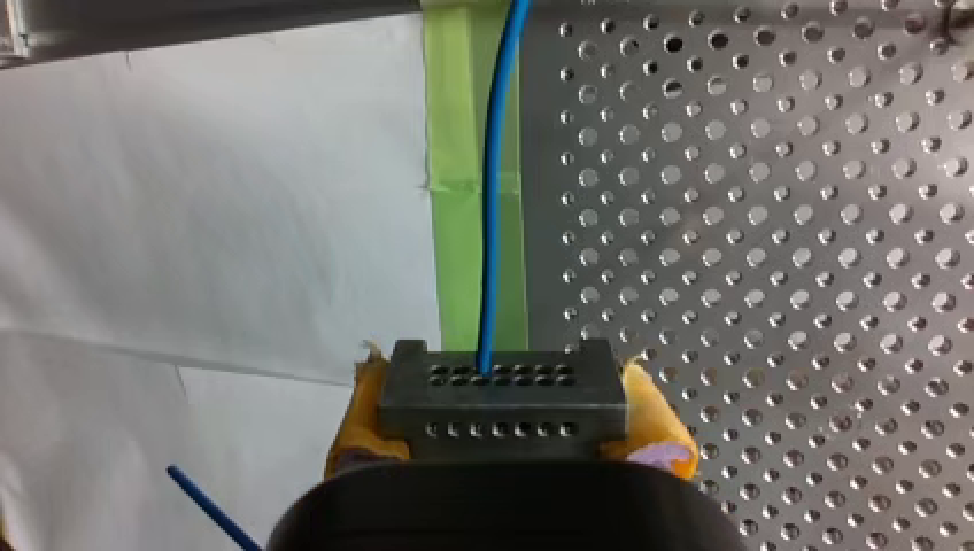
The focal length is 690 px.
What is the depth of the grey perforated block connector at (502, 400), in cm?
11.6
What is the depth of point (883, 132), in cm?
30.7
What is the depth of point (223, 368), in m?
0.445
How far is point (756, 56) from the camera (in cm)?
31.5
